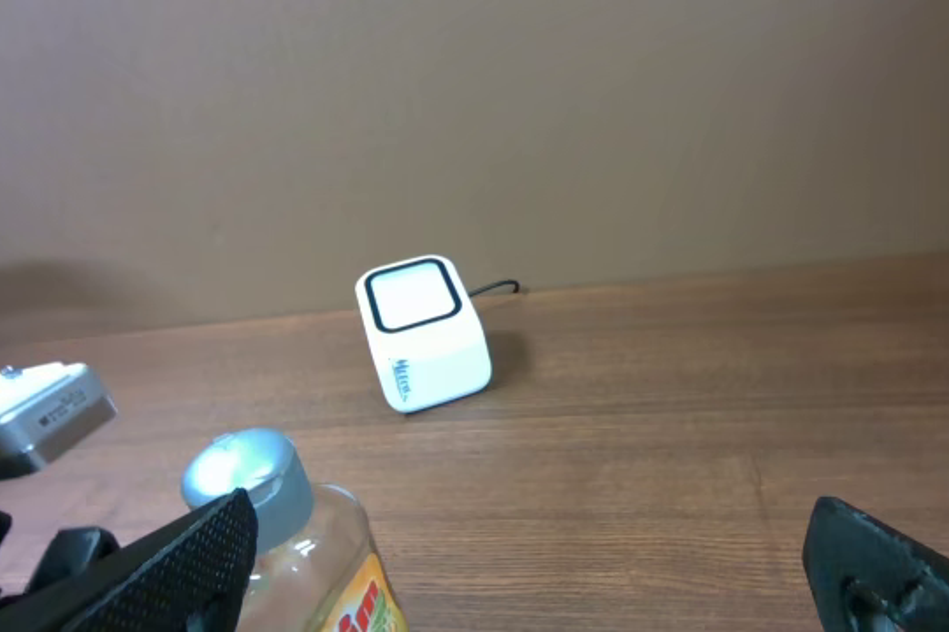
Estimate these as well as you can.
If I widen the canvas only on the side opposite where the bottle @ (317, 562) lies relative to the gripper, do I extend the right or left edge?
Right

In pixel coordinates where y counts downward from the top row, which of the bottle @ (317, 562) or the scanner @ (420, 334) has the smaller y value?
The scanner

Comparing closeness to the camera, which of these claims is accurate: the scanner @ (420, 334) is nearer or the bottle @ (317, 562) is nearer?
The bottle is nearer

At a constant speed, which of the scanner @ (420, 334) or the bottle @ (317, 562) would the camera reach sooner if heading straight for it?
The bottle

